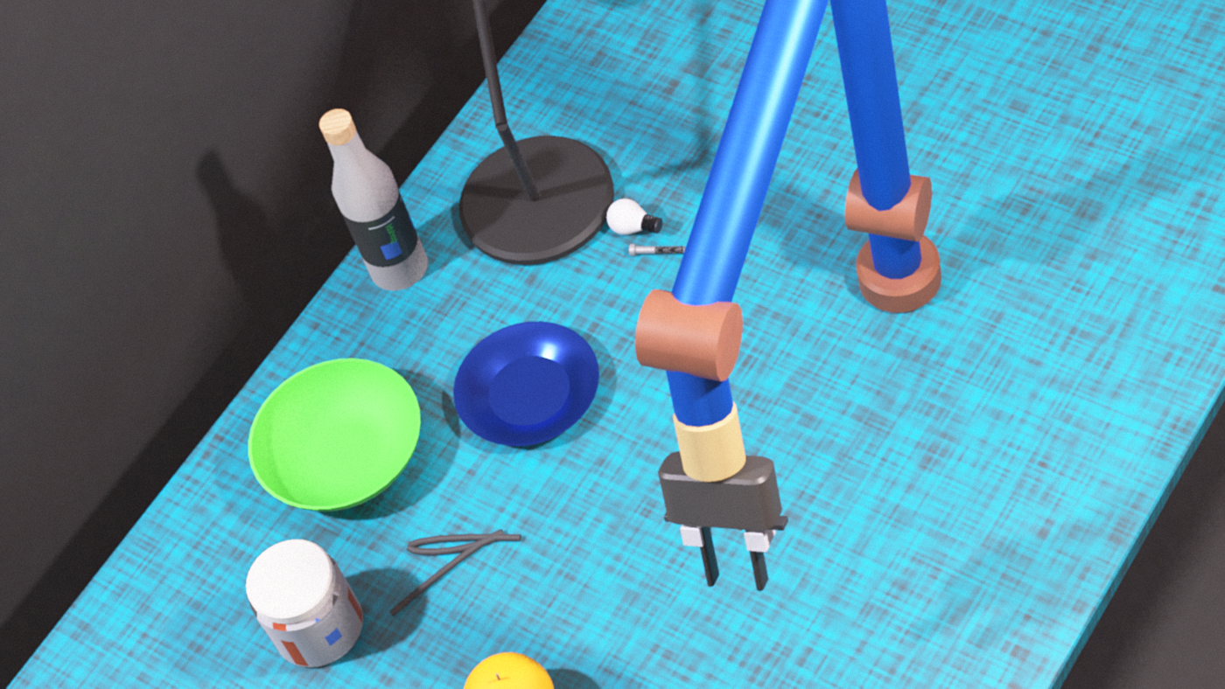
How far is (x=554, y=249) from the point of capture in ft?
7.801

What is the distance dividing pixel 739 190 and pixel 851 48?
0.804 ft

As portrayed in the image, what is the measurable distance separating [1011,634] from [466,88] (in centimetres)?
104.4

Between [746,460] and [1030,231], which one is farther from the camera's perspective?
[1030,231]

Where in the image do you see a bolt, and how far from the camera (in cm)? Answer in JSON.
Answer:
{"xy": [654, 249], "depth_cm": 236.4}

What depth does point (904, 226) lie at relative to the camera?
217.1 centimetres

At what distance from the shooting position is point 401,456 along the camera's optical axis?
2.275 m

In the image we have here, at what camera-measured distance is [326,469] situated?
7.529ft

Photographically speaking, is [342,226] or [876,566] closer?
[876,566]

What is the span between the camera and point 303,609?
210.1 cm

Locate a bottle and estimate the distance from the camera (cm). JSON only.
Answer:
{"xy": [373, 207], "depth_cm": 230.0}

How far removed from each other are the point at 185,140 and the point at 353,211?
0.209 m

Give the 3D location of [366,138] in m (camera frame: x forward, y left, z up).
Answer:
(2.654, 0.273, 0.228)

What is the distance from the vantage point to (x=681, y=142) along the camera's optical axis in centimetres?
244.7

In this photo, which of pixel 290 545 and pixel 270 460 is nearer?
pixel 290 545

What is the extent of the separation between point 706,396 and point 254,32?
811 mm

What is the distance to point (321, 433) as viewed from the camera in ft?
7.611

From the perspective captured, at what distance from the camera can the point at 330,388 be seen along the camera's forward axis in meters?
2.329

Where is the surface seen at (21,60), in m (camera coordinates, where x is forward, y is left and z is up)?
(2.148, 0.530, 0.255)
